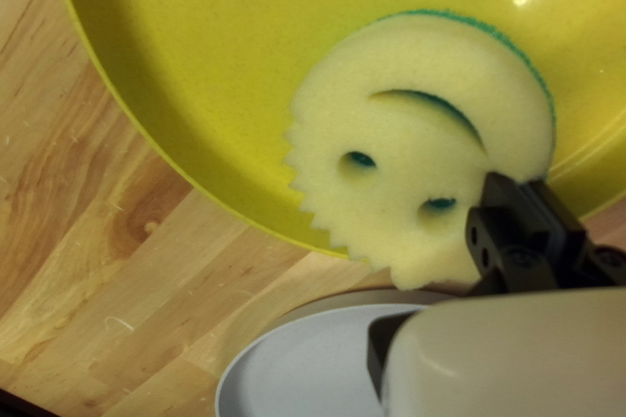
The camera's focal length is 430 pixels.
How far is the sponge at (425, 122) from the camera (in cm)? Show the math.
Real size ≈ 9.3 cm
Opposite edges: (346, 247), (485, 30)
Size in the image = √((485 - 346)² + (247 - 30)²) = 258 px
Distance = focal length · real size / size in the image = 430 · 9.3 / 258 = 15.5 cm
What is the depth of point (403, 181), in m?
0.155
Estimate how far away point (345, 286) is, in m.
0.258
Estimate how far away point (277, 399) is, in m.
0.322
